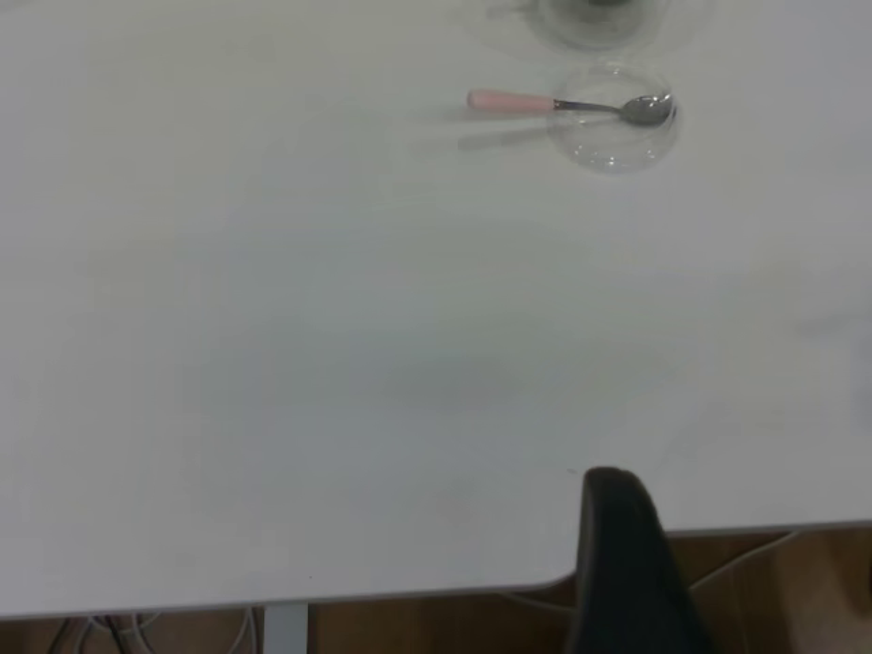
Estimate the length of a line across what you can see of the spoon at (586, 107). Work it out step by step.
Actual size ~ 14.2 cm
Edge pixels: (467, 105), (670, 110)
Size in the image = sqrt((670 - 467)**2 + (110 - 105)**2) = 203 px
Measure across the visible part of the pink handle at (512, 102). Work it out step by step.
Actual size ~ 6.0 cm
Edge pixels: (467, 98), (552, 107)
Size in the image = sqrt((552 - 467)**2 + (107 - 98)**2) = 85 px
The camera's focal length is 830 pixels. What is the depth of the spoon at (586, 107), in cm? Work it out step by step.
Distance = focal length * actual size / size in the image = 830 * 14.2 / 203 = 58.1 cm
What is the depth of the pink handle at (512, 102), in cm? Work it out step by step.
Distance = focal length * actual size / size in the image = 830 * 6.0 / 85 = 58.6 cm
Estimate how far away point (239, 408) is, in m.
0.486
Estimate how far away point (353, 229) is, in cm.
53.7
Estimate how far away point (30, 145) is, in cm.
56.5
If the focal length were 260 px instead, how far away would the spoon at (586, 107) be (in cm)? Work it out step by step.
Distance = focal length * actual size / size in the image = 260 * 14.2 / 203 = 18.2 cm
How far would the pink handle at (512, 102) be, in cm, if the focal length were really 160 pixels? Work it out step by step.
Distance = focal length * actual size / size in the image = 160 * 6.0 / 85 = 11.3 cm
